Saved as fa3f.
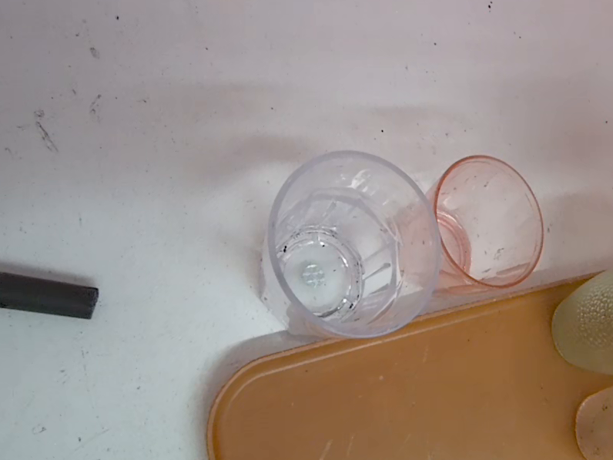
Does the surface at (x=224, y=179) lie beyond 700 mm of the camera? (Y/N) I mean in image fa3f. N
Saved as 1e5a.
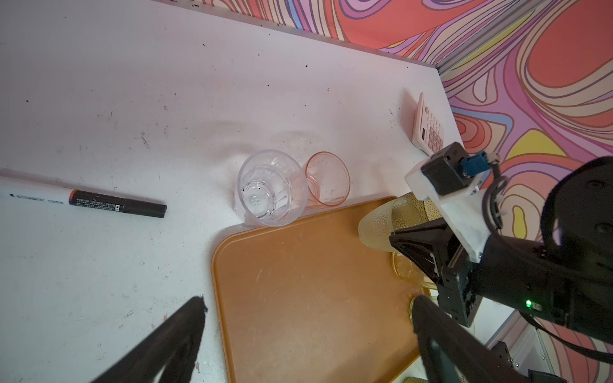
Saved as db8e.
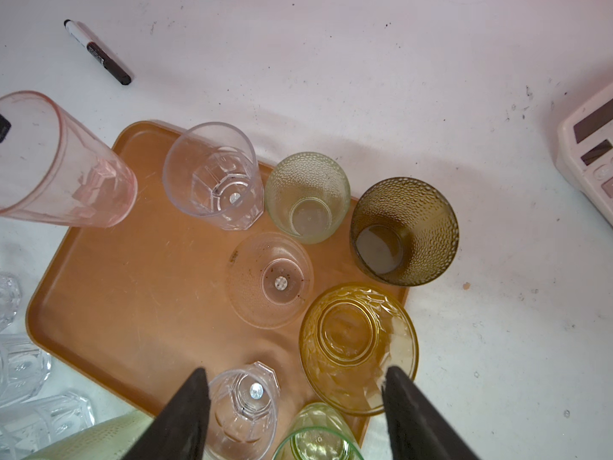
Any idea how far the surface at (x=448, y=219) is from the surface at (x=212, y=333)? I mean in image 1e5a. about 284 mm
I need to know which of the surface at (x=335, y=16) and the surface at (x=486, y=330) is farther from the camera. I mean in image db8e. the surface at (x=335, y=16)
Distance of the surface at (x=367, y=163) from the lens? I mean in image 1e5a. about 445 mm
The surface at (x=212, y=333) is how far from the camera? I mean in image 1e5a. about 256 mm
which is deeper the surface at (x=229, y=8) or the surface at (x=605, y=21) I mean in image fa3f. the surface at (x=605, y=21)
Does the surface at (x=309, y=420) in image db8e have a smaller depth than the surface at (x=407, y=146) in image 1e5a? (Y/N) Y
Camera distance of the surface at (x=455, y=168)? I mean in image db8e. about 325 mm
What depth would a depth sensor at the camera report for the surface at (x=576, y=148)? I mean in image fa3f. about 404 mm
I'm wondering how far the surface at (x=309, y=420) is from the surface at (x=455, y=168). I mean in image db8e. about 277 mm
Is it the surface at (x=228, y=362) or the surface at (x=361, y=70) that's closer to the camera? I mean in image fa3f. the surface at (x=228, y=362)
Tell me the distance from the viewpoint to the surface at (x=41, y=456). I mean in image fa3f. about 276 mm
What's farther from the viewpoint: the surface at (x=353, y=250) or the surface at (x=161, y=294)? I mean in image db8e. the surface at (x=161, y=294)
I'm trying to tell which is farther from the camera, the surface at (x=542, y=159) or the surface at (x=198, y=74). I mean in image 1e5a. the surface at (x=542, y=159)
